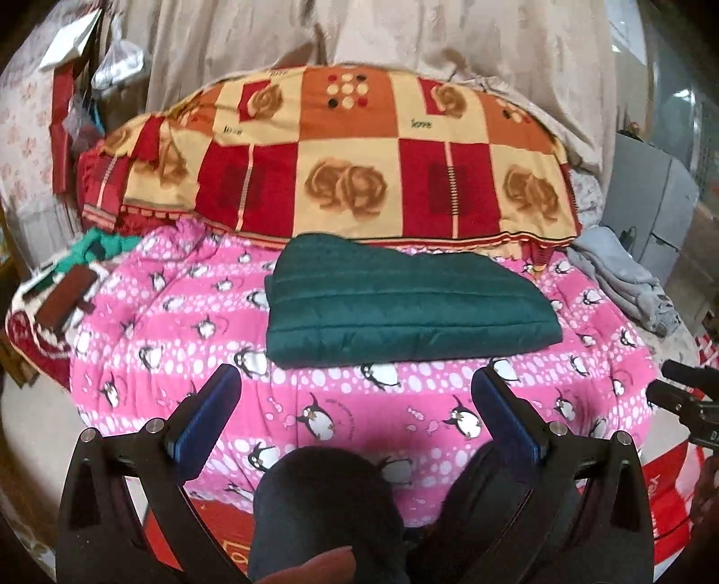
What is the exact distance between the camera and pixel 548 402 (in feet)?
1.08

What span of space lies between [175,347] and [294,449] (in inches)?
9.88

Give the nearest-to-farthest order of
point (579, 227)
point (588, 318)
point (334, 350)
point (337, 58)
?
1. point (334, 350)
2. point (588, 318)
3. point (579, 227)
4. point (337, 58)

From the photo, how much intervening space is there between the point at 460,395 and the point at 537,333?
0.16 meters

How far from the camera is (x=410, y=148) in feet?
2.14

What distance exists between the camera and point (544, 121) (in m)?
0.61

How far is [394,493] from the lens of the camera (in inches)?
11.47

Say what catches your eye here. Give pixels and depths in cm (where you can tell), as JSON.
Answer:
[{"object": "pink penguin blanket", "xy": [341, 404], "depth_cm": 32.9}, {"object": "dark green quilted garment", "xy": [404, 306], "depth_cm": 35.5}, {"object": "green cloth", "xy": [98, 247]}]

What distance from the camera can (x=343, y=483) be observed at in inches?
8.53

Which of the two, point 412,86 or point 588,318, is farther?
point 412,86

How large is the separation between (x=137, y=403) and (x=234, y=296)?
265 millimetres

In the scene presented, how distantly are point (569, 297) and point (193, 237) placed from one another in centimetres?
92.1

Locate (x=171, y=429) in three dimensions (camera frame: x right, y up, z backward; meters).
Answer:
(-0.056, -0.041, -0.063)

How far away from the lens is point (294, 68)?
631 mm

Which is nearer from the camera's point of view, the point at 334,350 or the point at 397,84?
the point at 334,350

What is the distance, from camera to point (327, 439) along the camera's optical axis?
29.9cm

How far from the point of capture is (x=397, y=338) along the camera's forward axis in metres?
0.34

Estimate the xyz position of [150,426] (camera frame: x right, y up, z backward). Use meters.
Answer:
(-0.065, -0.041, -0.062)
